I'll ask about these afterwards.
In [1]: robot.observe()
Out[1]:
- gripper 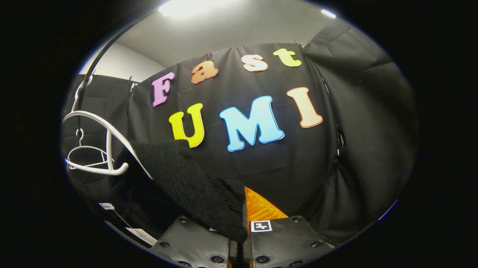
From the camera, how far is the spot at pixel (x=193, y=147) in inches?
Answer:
Approx. 27.0 inches
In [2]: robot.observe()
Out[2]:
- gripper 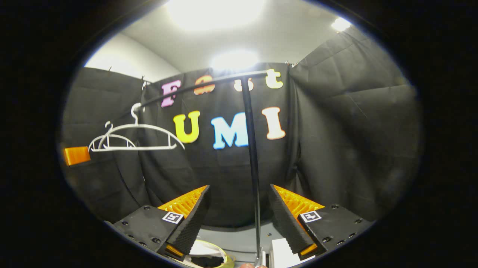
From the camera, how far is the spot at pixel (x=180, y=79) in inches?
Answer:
Approx. 42.3 inches
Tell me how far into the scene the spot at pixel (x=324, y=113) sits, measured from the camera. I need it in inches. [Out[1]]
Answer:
Approx. 24.6 inches
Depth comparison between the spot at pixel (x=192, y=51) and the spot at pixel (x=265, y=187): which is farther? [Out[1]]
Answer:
The spot at pixel (x=192, y=51)
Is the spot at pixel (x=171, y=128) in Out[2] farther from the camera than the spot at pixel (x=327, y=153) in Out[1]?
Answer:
Yes
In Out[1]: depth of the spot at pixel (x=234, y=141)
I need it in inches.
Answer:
Approx. 25.9 inches
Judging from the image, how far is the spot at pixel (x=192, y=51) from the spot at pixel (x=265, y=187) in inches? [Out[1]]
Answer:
Approx. 110.2 inches
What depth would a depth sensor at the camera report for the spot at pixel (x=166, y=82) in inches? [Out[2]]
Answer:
Approx. 42.0 inches
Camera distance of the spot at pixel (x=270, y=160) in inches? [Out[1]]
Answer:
Approx. 24.4 inches
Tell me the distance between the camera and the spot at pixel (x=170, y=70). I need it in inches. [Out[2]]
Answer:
Approx. 87.8 inches
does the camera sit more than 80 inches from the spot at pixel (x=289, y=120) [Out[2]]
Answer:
No
